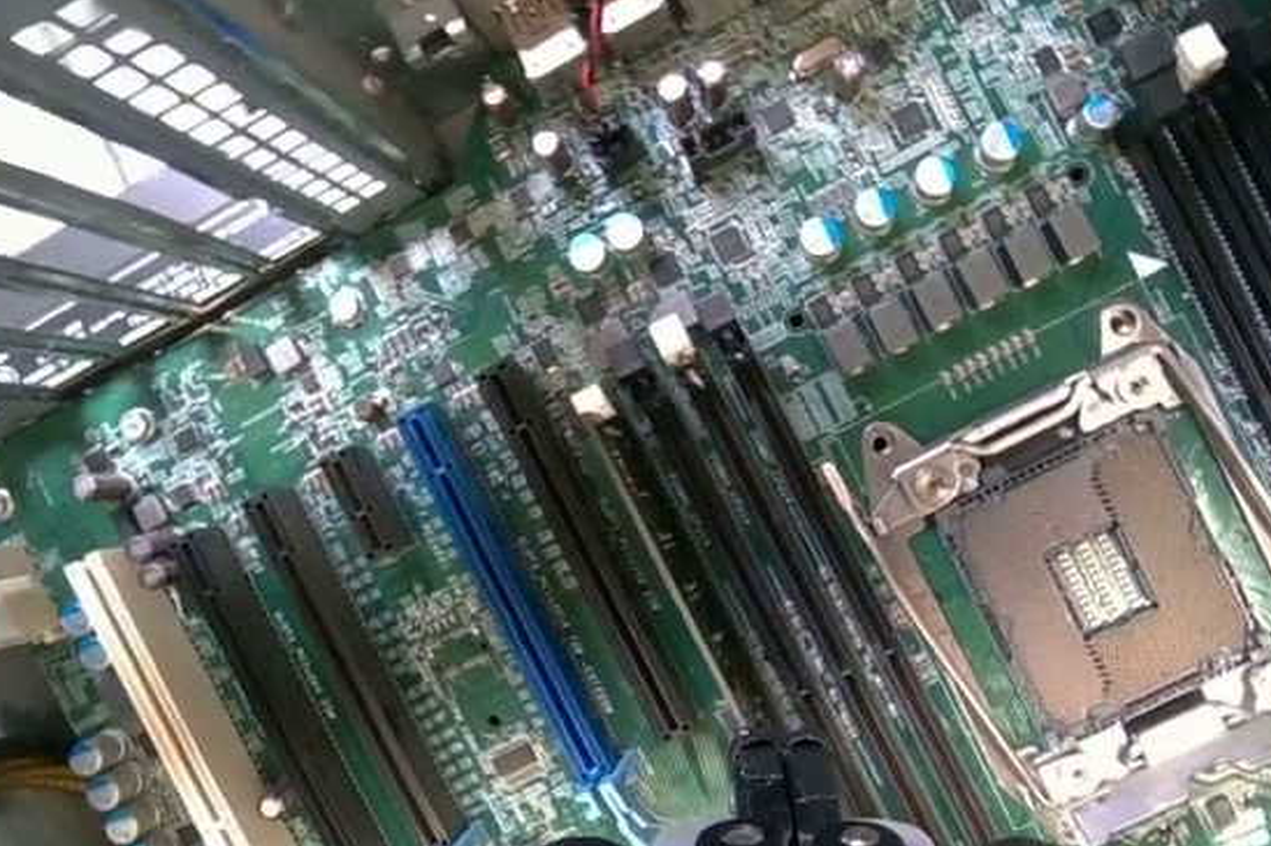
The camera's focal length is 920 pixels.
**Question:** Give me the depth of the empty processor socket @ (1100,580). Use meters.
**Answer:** 0.197 m

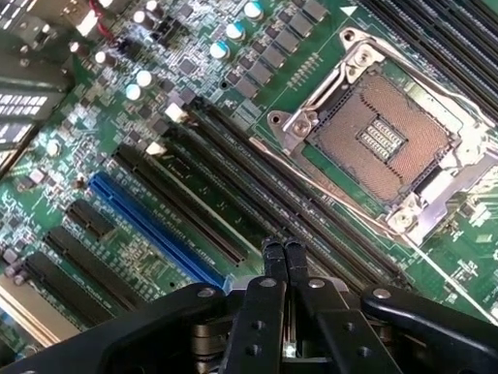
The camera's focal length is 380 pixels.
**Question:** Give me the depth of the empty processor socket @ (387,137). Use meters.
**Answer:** 0.197 m

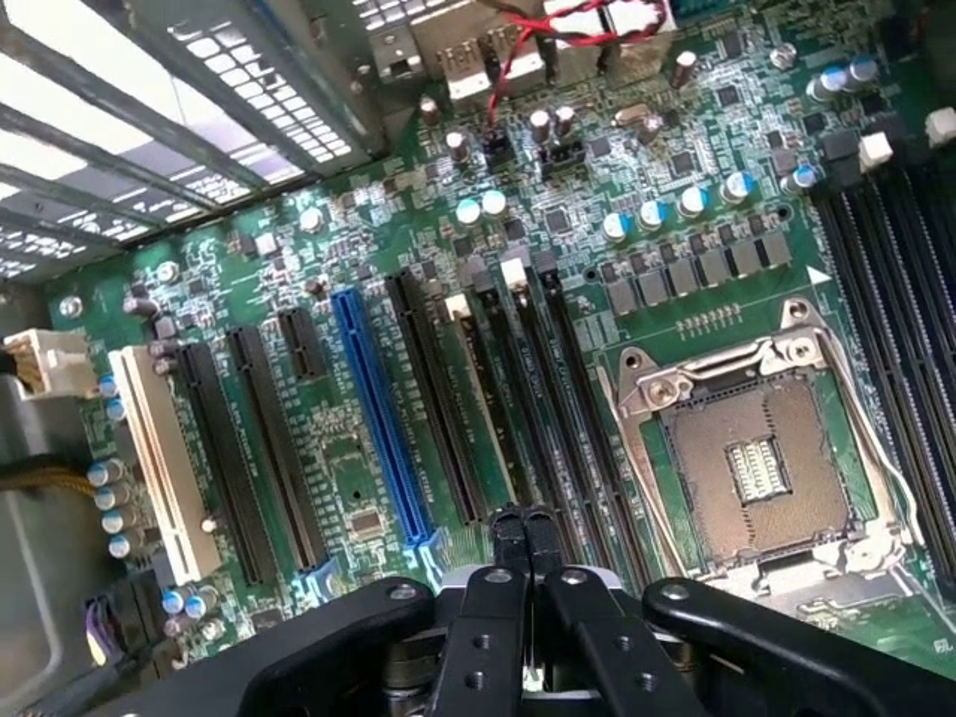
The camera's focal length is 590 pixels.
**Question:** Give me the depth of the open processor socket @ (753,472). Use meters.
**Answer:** 0.198 m

